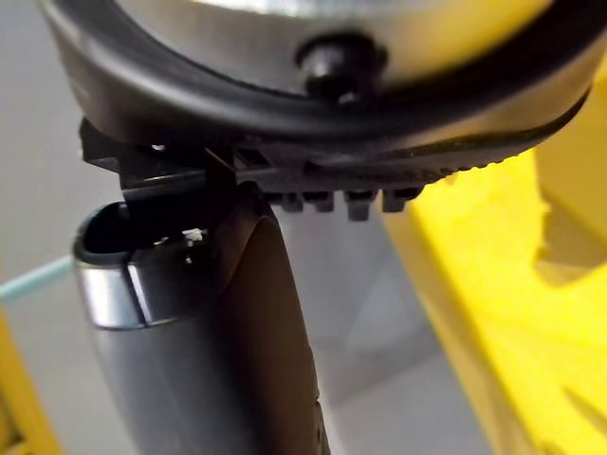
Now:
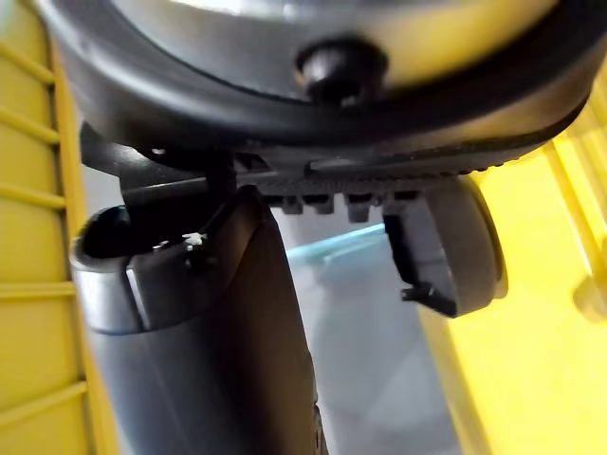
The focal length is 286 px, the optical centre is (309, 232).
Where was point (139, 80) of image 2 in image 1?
moved
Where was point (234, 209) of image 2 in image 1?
on the gripper
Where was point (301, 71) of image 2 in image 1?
moved
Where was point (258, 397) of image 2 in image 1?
on the gripper
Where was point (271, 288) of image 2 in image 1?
on the gripper
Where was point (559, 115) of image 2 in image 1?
on the gripper
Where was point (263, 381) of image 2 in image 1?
on the gripper
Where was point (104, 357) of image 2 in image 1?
moved
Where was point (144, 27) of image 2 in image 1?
moved
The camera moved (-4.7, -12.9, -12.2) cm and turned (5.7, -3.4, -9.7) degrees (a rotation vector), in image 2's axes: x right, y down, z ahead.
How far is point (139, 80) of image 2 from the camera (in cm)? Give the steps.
In image 1: it moved, so can't triangulate
Depth ≈ 5.2 cm
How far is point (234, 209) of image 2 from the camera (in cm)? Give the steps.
In image 1: it moves with the camera, so can't triangulate
Depth ≈ 6.9 cm
